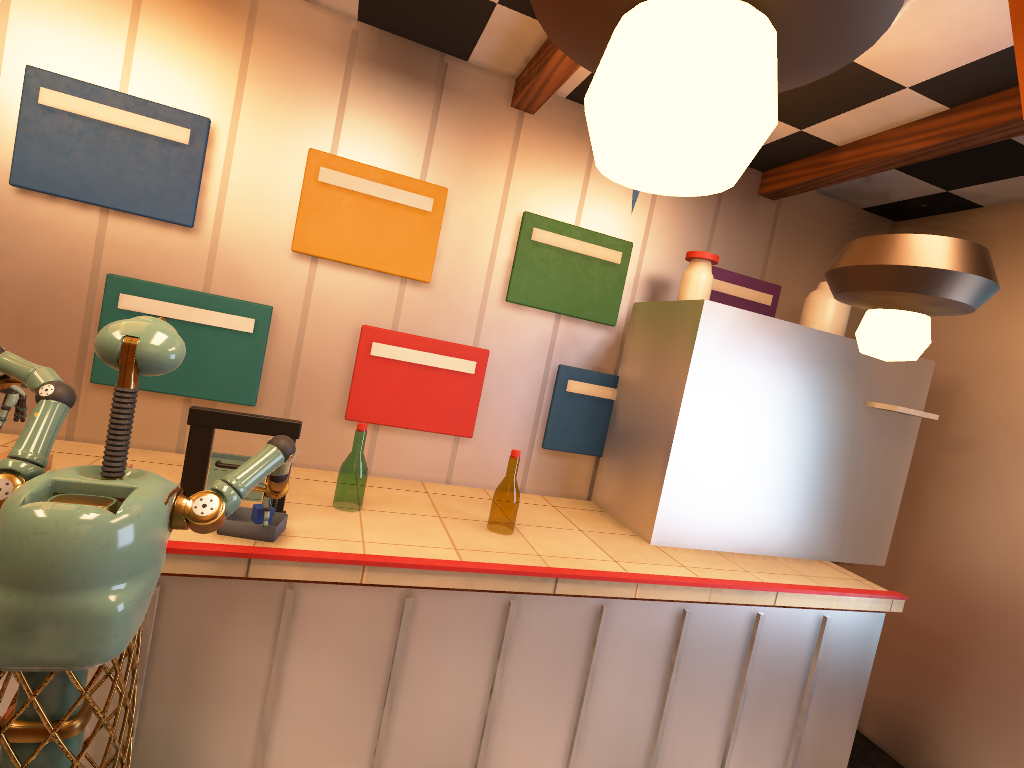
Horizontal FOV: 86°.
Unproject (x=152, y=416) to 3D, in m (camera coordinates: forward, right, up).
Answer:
(2.317, -1.526, -0.138)

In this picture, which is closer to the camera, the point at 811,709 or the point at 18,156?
the point at 18,156

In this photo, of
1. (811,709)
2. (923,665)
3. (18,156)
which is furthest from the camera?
(923,665)

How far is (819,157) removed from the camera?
271.6cm

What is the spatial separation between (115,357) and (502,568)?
1219 mm

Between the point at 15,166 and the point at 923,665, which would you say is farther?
the point at 923,665

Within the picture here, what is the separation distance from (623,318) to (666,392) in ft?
1.955

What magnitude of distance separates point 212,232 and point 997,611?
3971mm

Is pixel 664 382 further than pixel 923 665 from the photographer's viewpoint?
No

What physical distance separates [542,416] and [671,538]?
86.6 centimetres

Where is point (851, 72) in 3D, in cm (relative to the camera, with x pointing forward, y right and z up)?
(204.0, 126.9, 116.4)

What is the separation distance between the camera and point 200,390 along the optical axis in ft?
7.626

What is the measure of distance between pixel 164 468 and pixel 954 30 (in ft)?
10.285

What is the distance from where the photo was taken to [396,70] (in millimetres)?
2444

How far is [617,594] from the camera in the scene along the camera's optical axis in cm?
193.0

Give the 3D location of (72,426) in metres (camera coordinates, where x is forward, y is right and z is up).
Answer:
(2.235, -1.799, -0.174)

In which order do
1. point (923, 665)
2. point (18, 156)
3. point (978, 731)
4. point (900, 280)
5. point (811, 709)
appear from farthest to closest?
1. point (923, 665)
2. point (978, 731)
3. point (811, 709)
4. point (18, 156)
5. point (900, 280)

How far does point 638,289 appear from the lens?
9.639 ft

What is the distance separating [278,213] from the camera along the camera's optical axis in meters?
2.370

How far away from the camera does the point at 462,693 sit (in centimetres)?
182.1

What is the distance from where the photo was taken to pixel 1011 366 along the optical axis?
106.66 inches

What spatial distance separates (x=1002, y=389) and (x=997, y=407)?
9.2 centimetres

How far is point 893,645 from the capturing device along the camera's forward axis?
300.4 centimetres
